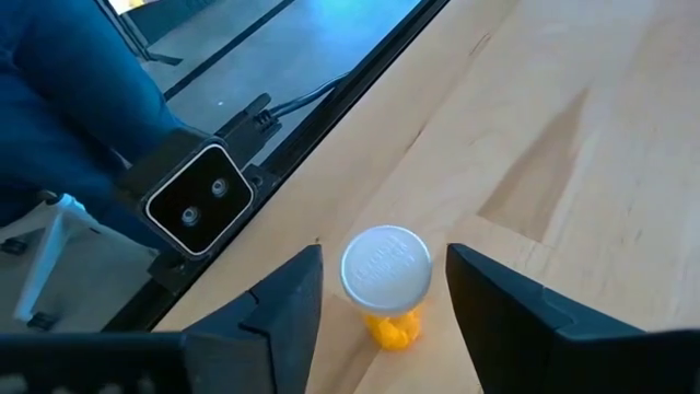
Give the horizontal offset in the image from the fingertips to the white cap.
My estimate is 2 millimetres to the left.
